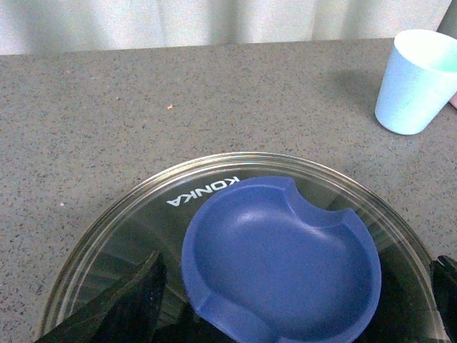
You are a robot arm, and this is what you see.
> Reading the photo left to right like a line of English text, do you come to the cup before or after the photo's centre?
after
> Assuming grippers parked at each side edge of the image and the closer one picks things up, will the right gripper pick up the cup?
yes
